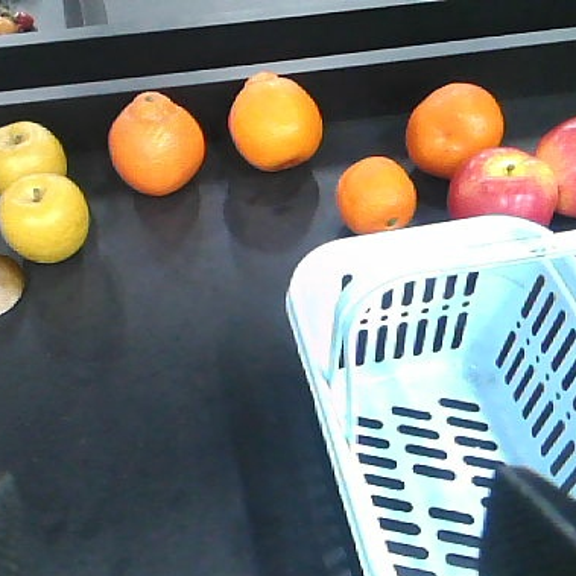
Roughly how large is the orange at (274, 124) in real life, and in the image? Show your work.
Actual size ≈ 9.5 cm
Edge pixels: (240, 90), (309, 159)
Apparent size = √((309 − 240)² + (159 − 90)²) = 98 px
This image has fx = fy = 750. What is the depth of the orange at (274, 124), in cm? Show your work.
Distance = focal length × actual size ÷ apparent size = 750 × 9.5 ÷ 98 = 72.7 cm
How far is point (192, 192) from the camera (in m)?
0.773
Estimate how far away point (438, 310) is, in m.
0.580
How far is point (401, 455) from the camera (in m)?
0.583
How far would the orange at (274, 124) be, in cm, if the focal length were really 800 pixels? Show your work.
Distance = focal length × actual size ÷ apparent size = 800 × 9.5 ÷ 98 = 77.6 cm
